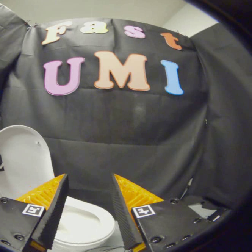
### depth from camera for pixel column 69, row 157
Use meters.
0.650 m

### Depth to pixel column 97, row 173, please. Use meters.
0.672 m

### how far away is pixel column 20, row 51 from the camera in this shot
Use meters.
0.550 m

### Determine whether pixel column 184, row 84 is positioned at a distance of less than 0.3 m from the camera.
No

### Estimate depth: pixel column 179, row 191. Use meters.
0.749 m

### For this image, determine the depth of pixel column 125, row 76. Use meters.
0.702 m

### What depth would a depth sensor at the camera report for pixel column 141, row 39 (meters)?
0.738 m

